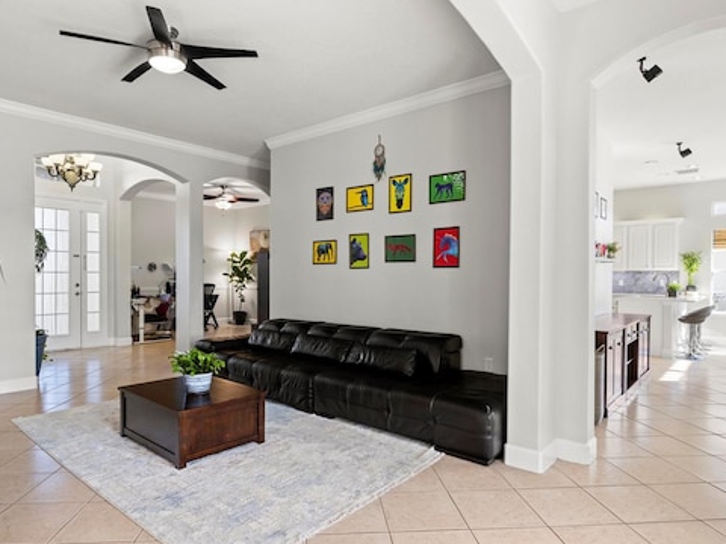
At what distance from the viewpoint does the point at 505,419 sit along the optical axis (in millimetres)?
3341

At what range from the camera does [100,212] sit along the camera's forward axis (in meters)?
8.30

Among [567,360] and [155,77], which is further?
[155,77]

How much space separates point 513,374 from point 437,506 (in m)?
1.05

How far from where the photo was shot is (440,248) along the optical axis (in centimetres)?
458

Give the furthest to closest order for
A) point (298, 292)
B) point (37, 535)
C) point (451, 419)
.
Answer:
point (298, 292), point (451, 419), point (37, 535)

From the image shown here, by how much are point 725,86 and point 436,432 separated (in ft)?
13.8

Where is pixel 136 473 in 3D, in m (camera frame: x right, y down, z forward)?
(-1.43, 1.28, 2.98)

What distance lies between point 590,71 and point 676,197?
282 inches

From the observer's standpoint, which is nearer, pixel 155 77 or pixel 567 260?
pixel 567 260

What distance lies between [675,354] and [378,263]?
5540mm

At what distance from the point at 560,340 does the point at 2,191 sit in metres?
5.50

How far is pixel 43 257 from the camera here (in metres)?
6.95

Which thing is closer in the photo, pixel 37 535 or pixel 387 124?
pixel 37 535

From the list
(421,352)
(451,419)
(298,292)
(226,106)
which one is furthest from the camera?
(298,292)

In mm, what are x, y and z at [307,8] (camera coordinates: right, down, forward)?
(-366, -1734, 3238)

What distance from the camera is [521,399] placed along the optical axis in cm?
322

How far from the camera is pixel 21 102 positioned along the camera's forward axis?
4.90 metres

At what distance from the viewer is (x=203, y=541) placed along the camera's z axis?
2.25m

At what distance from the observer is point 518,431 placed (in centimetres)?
322

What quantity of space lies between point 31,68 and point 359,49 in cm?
283

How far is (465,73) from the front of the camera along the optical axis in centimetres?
416

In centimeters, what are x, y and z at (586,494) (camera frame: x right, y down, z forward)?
(130, 131, 282)
